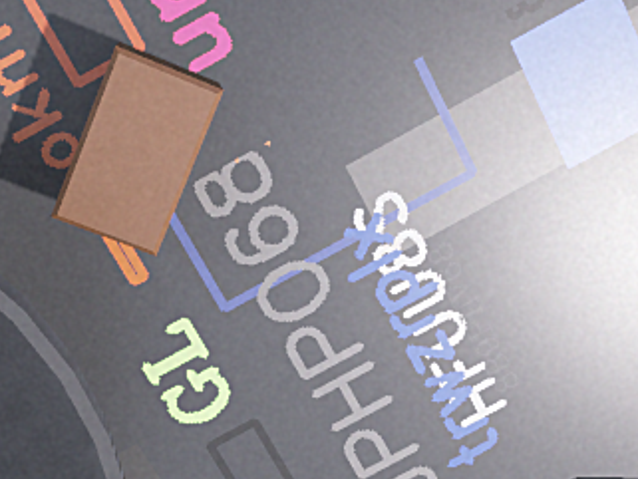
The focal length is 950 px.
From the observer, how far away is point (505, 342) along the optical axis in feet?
0.826

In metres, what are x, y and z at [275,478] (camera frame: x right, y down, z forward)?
(-0.012, 0.063, 0.251)

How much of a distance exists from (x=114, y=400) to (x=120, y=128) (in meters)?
0.075

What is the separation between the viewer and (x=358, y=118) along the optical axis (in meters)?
0.231

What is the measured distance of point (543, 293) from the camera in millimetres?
250

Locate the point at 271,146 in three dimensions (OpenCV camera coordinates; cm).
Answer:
(-1.1, -2.2, 22.9)

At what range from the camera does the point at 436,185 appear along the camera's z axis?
23.8 centimetres

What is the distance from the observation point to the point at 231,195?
0.231 meters

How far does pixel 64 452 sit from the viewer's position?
0.217m

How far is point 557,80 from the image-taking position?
0.775ft

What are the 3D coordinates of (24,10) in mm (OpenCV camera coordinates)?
(-67, -52, 212)

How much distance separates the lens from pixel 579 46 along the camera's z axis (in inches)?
9.25

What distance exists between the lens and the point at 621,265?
0.824 feet
